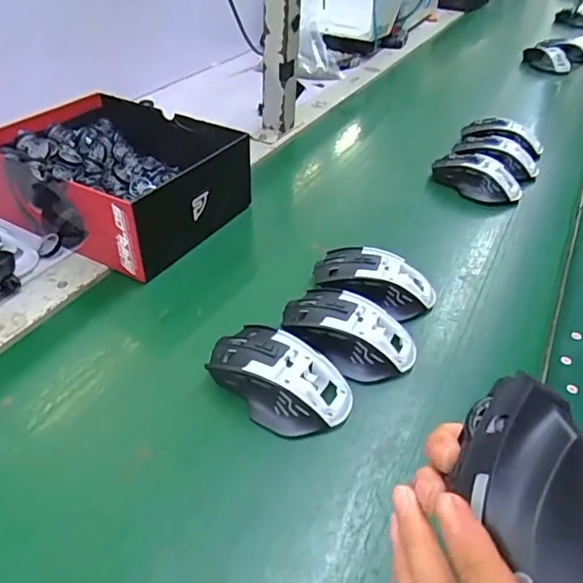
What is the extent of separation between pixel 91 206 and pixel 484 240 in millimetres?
419

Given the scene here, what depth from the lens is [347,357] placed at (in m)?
0.433

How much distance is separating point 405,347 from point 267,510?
0.580 ft

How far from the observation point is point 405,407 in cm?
41.4

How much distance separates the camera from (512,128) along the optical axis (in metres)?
0.769

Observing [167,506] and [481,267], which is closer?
[167,506]

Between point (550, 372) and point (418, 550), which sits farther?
point (550, 372)

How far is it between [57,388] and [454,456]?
0.312m

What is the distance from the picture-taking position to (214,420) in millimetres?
413

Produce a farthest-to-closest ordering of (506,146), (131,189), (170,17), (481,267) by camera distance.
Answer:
1. (170,17)
2. (506,146)
3. (131,189)
4. (481,267)

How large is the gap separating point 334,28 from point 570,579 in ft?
4.007

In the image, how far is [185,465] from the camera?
387 mm

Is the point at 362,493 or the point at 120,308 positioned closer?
the point at 362,493

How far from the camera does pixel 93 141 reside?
65.1 cm

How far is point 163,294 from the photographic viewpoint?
50.0 centimetres

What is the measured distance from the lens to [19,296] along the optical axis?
493 millimetres

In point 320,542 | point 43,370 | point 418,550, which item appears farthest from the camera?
point 43,370

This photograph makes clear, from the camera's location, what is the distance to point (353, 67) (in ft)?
3.398

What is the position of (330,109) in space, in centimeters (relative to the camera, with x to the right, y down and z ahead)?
(6.7, -31.3, 89.6)

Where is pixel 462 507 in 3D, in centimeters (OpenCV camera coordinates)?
(6.3, 8.0, 20.0)

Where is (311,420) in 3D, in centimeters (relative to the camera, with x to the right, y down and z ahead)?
(1.5, 9.3, 38.8)

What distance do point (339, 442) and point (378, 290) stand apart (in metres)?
0.149

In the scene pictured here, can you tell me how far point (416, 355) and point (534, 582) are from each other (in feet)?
0.878
